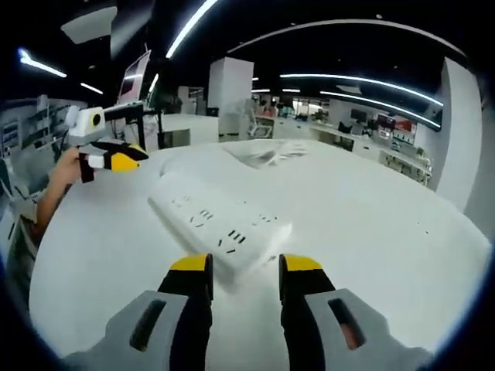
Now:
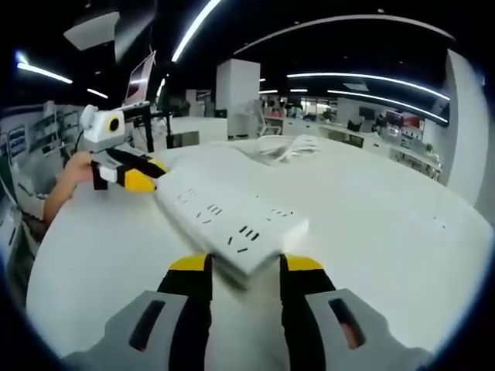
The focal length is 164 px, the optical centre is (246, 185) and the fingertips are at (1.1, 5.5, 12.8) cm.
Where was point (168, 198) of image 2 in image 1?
[162, 201]
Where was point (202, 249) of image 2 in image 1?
[195, 250]
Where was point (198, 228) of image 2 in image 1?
[191, 230]
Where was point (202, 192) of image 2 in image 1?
[194, 198]
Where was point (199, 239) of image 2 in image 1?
[193, 241]
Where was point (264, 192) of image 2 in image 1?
[251, 197]
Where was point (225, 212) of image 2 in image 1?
[216, 217]
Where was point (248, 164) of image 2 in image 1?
[237, 167]
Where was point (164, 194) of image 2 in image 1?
[158, 197]
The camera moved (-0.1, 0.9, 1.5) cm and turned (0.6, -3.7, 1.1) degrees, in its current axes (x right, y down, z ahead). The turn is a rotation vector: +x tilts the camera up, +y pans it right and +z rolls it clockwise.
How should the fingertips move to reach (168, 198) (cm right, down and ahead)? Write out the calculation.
In image 1: (162, 201)
Lens distortion: small
Corrected for the turn = (162, 201) rotated by (-0.6, 3.7, -1.1) degrees = (175, 204)
Disparity in x = 175 - 168 = 7 px, too small to triangulate
Depth ≈ 18.7 cm
Right of the camera ≈ -9.7 cm
Down from the camera ≈ 1.6 cm
Offset = (right, down, depth) - fingertips = (-9.7, 1.6, 18.7) - (1.1, 5.5, 12.8) = (-10.8, -3.9, 5.9) cm
Between the fingers? no
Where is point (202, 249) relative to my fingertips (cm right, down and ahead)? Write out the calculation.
In image 1: (195, 250)
Lens distortion: small
Corrected for the turn = (195, 250) rotated by (-0.6, 3.7, -1.1) degrees = (207, 252)
Disparity in x = 207 - 202 = 5 px, too small to triangulate
Depth ≈ 13.8 cm
Right of the camera ≈ -4.0 cm
Down from the camera ≈ 5.8 cm
Offset = (right, down, depth) - fingertips = (-4.0, 5.8, 13.8) - (1.1, 5.5, 12.8) = (-5.1, 0.3, 1.0) cm
Between the fingers? no
